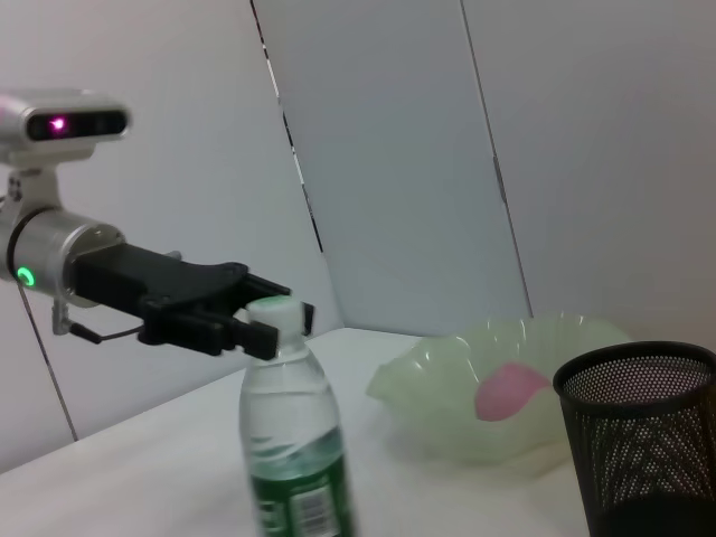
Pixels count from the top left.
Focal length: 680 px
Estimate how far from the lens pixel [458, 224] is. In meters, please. 0.756 m
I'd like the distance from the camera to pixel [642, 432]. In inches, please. 12.6 in
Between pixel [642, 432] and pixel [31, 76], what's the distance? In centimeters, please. 80.4 cm
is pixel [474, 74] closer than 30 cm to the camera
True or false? False
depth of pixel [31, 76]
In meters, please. 0.832 m
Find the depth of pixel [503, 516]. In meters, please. 0.436 m
